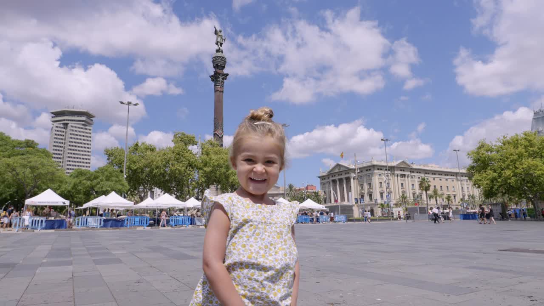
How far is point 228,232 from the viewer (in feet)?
5.46

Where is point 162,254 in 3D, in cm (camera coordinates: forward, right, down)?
(891, -275, 254)

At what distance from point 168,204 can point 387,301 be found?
2617cm

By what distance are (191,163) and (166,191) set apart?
5.71 meters

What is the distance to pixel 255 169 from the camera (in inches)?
68.7

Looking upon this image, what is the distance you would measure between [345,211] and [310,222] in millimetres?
15039

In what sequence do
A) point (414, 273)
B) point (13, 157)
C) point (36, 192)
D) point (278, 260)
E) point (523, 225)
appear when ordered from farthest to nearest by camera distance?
point (36, 192) → point (13, 157) → point (523, 225) → point (414, 273) → point (278, 260)

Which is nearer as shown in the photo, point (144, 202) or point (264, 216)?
point (264, 216)

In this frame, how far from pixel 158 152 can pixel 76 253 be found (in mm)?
36305

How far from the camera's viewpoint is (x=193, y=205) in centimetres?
2972

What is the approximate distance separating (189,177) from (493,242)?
122 ft

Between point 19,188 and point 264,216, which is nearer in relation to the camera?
point 264,216

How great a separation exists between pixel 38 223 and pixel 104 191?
12857mm

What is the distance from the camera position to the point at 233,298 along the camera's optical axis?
153cm

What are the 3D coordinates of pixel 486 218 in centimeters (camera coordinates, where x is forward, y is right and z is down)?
(3553, 2145, 653)

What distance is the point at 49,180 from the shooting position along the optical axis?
3388 centimetres

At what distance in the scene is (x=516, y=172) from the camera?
35.0 meters

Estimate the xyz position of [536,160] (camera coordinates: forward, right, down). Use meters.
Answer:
(34.69, 25.88, 0.77)

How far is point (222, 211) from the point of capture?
1665mm

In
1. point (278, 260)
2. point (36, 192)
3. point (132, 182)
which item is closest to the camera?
point (278, 260)

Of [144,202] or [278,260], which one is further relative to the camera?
[144,202]

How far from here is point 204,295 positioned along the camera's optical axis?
5.48 feet

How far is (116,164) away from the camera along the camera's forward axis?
45.0 m
